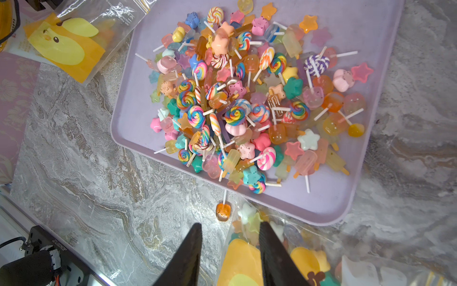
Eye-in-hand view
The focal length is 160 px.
1. What is the distance between the camera and the ziploc bag near (78,37) (inches)?
10.6
2. What's the lateral misalignment of the ziploc bag near (78,37) relative to the jaws (inches)? Use signs: + is right.
-10.1
3. How much higher or lower than the tool line is the lilac tray near (360,22), as seen by the wrist camera (inches)? Use signs: + is down.
-4.7
4. Say whether I should move up or down, in my camera's view, to point at the ziploc bag near (78,37).
up
5. Ignoring left-right and up-down, how far ahead of the fingers along the gripper's pointing direction is the lilac tray near (360,22) (inches)?
6.5
6. Is the lilac tray near (360,22) left or right of the robot hand?
right
